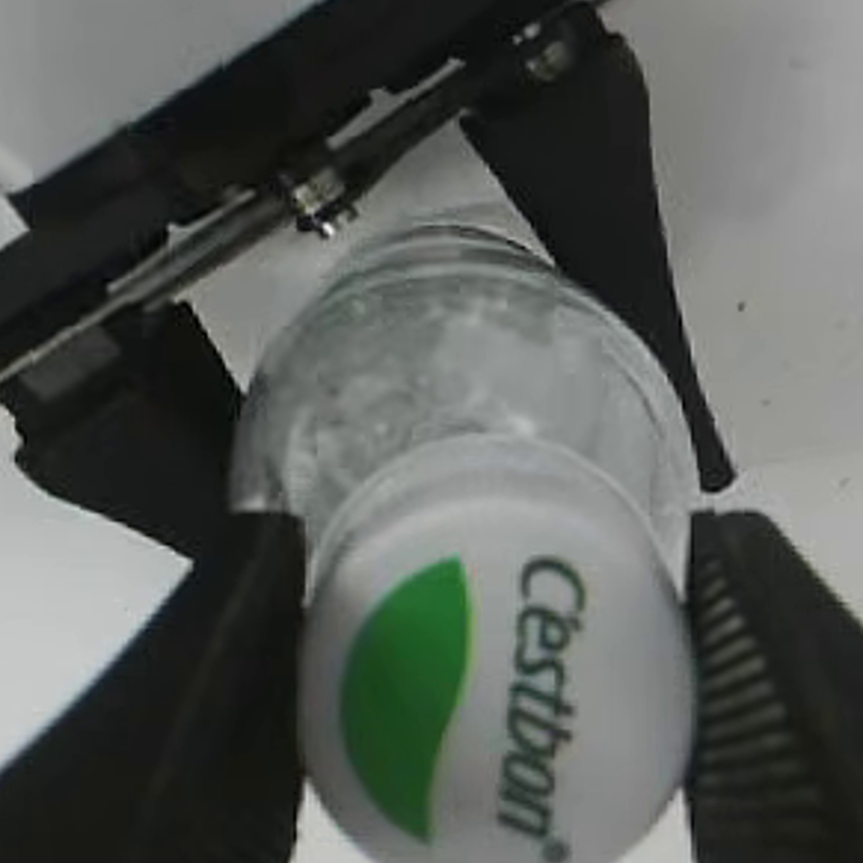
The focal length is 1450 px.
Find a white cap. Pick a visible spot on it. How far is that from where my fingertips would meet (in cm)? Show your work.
Where the fingertips would meet: at (500, 623), depth ≈ 12.1 cm
White cap: at (496, 653), depth ≈ 10.3 cm
Ahead = object depth - fingertip depth = 10.3 - 12.1 = -1.8 cm
Right of the fingertips ≈ 0.0 cm
Down from the fingertips ≈ -0.2 cm
Distance = √(ahead² + right² + down²) = √((-1.8)² + 0.0² + (-0.2)²) = 1.8 cm
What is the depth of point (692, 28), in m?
0.277
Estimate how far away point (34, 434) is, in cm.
19.8
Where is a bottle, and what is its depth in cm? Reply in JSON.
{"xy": [478, 446], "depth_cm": 11.3}
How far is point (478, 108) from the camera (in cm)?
19.9
